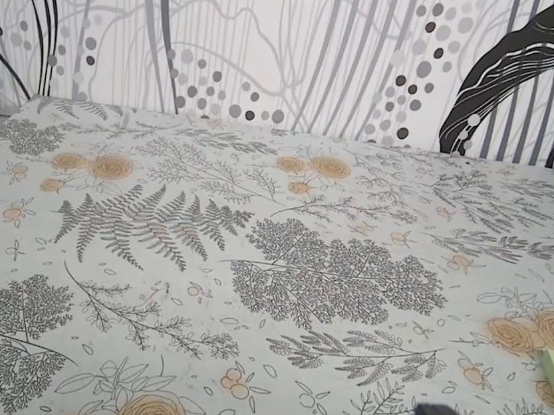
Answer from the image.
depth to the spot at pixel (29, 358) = 23.7 cm.
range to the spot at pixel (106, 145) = 41.6 cm.
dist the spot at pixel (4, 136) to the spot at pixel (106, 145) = 10.0 cm.
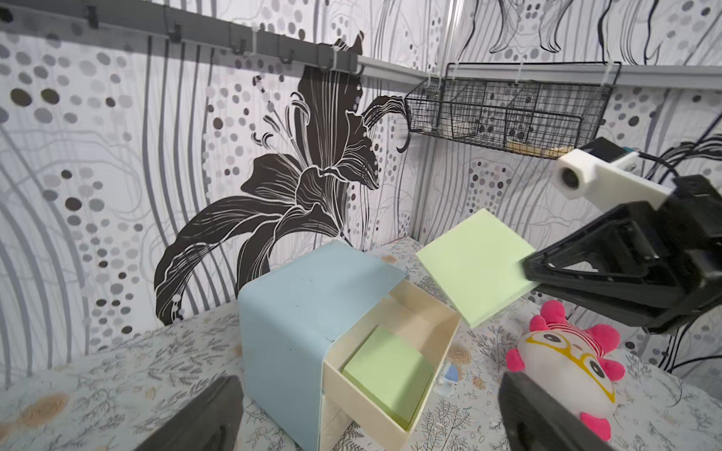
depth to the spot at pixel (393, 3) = 58.5 cm.
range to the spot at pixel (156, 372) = 39.4 cm.
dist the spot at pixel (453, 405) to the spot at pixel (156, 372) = 41.7 cm.
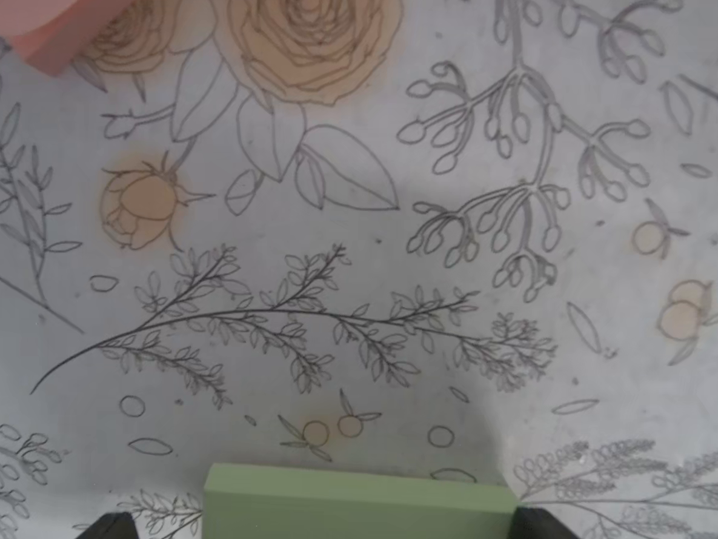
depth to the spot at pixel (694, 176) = 9.6 cm.
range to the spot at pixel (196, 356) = 9.6 cm.
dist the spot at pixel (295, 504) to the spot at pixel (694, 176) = 10.9 cm.
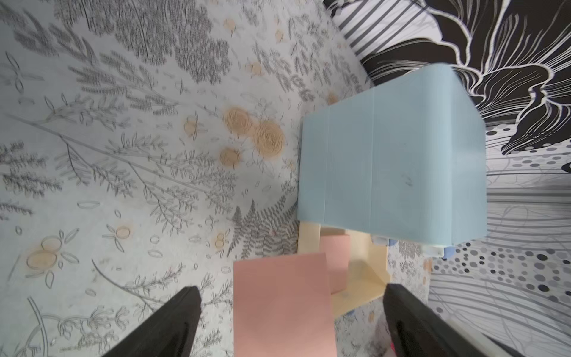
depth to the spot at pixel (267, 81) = 24.8 cm.
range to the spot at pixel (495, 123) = 42.5 cm.
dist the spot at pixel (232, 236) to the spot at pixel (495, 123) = 56.6 cm.
